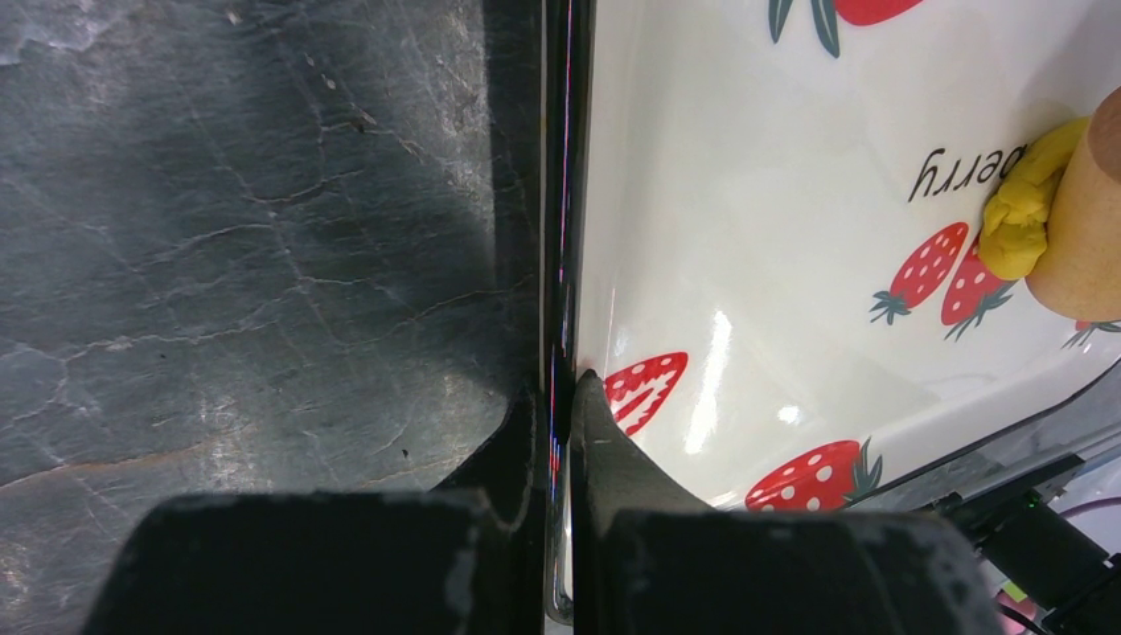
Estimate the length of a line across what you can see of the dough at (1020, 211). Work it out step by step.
True span ≈ 4.9 cm
Opposite edges: (999, 276), (1047, 132)
Apparent span = √((1047 - 999)² + (276 - 132)²) = 152 px
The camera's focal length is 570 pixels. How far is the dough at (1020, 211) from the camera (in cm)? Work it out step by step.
Depth = focal length · true span / apparent span = 570 · 4.9 / 152 = 18.4 cm
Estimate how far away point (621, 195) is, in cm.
12.7
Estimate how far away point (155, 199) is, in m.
0.090
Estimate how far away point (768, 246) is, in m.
0.157
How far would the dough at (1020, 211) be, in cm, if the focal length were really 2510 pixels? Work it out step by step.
Depth = focal length · true span / apparent span = 2510 · 4.9 / 152 = 80.9 cm
